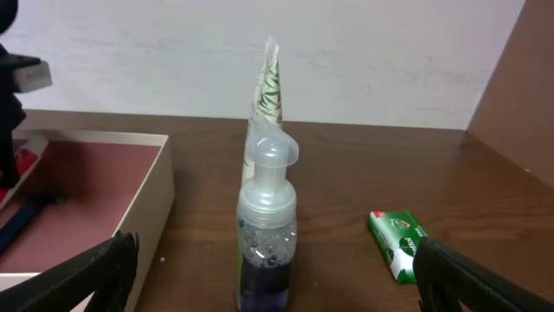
[INFO] dist point (x=471, y=181) to point (x=113, y=87) (inches): 27.0
[INFO] point (x=386, y=194) to point (x=320, y=201) straight line (inches): 4.2
[INFO] viewer distance to point (x=509, y=291) (inches): 2.4
[INFO] range to point (x=534, y=180) (inches): 19.5
[INFO] camera depth of point (x=519, y=174) (inches): 20.1
[INFO] point (x=113, y=87) depth (from camera) (inches): 21.9
[INFO] more remote of point (x=471, y=181) and point (x=320, y=201): point (x=471, y=181)
[INFO] depth of point (x=386, y=194) (inches): 16.7
